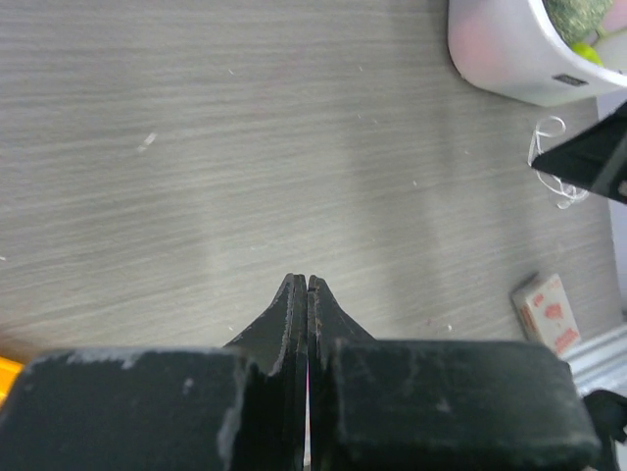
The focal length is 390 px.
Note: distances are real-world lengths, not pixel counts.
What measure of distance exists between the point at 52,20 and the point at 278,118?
0.221 meters

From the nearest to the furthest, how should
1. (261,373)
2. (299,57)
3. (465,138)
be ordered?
(261,373) → (299,57) → (465,138)

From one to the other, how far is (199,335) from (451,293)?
1.044 feet

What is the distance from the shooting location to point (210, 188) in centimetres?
39.1

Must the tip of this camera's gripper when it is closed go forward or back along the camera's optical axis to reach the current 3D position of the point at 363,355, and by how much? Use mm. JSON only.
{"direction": "back", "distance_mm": 115}

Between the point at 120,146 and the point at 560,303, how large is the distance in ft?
1.934

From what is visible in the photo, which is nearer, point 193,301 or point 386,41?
point 193,301

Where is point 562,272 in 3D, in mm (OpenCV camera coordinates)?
(378, 53, 581)

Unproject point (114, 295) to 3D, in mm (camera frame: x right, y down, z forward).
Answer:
(-188, 55, 359)

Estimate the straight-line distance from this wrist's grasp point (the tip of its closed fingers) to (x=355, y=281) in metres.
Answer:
0.308

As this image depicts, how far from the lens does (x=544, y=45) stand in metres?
0.371

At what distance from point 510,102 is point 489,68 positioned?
0.386ft

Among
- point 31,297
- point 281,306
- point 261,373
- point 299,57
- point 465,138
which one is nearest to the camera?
point 261,373

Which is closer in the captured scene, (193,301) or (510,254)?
(193,301)

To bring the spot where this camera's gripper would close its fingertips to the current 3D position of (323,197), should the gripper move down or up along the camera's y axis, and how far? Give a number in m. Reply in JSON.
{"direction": "up", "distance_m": 0.063}

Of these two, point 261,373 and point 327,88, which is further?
point 327,88

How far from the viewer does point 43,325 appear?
0.338 meters

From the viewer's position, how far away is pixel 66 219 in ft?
1.132

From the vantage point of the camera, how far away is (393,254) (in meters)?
0.471

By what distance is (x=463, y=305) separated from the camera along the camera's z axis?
1.678 ft

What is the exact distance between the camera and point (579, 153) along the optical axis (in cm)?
32.4

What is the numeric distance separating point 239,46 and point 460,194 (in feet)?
1.074

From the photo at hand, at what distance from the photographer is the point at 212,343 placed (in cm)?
39.2

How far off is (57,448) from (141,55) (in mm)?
417

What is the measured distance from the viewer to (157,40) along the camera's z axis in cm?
37.4

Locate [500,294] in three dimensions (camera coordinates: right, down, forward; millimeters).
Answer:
(259, 80, 535)

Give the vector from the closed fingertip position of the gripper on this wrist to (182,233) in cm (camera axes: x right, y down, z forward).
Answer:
(-12.8, -2.3, 23.2)
